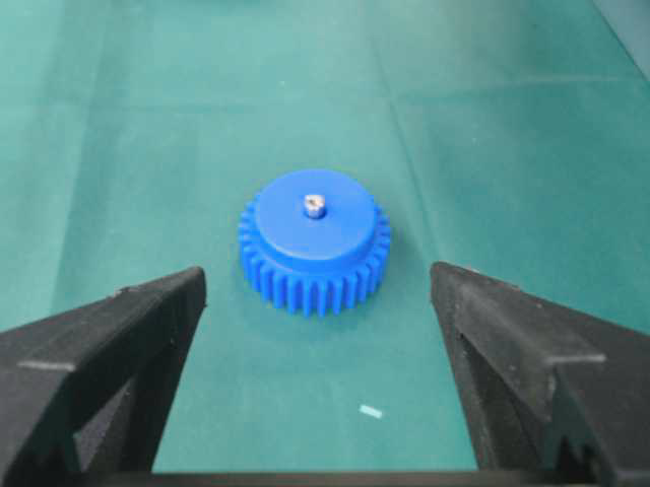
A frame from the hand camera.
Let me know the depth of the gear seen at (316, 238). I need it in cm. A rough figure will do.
It's 38 cm away.
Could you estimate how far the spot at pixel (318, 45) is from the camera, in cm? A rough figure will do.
I'd say 56 cm.
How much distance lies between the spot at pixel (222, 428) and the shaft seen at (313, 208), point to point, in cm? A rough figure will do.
I'd say 13 cm.
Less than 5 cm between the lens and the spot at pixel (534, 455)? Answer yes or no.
No.
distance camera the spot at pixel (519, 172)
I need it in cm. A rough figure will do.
It's about 47 cm away.
